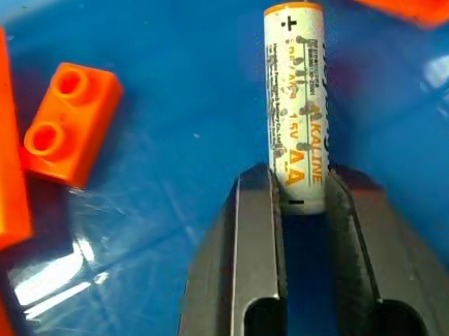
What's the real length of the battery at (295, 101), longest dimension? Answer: around 0.052 metres
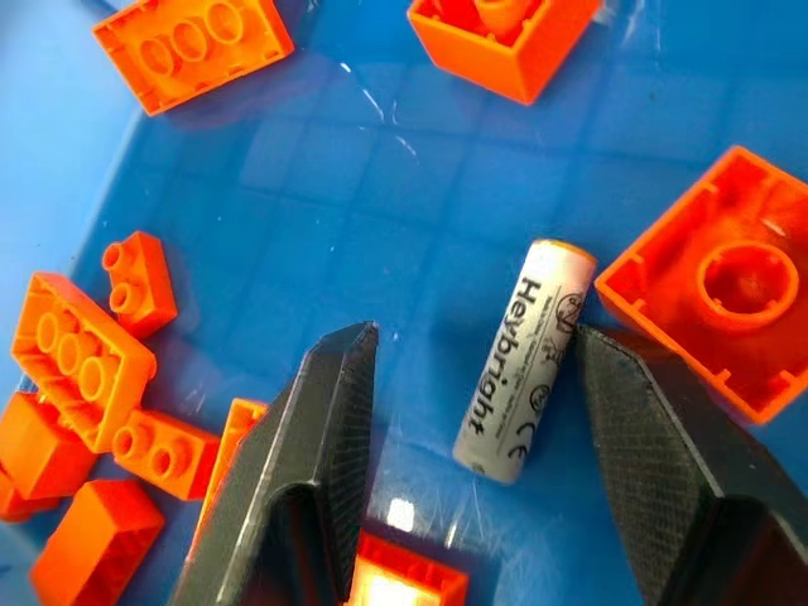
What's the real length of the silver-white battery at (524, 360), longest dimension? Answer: around 0.049 metres
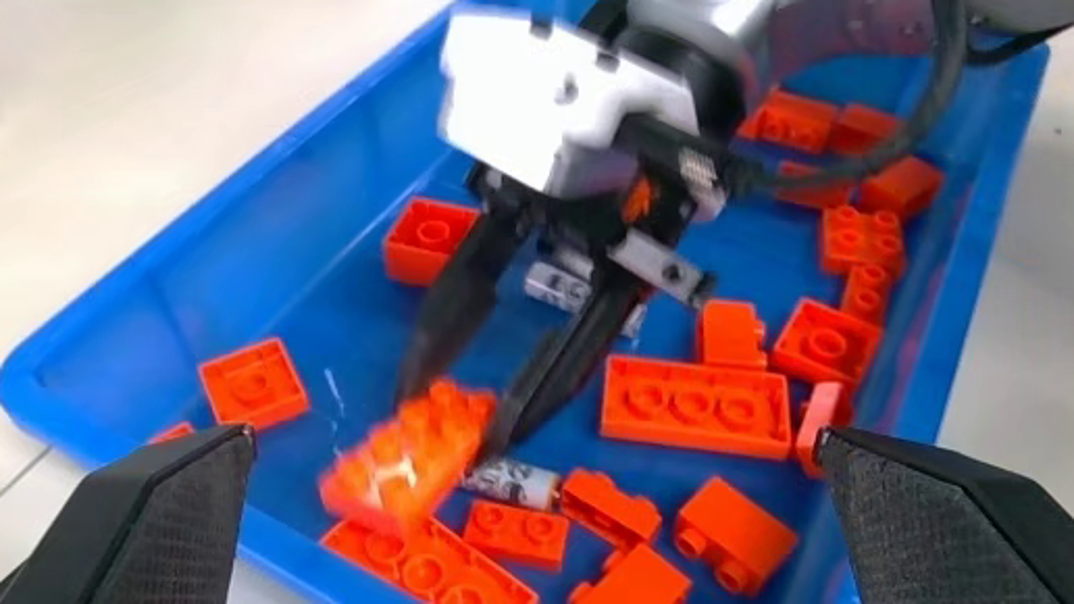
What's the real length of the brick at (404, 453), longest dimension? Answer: around 0.054 metres
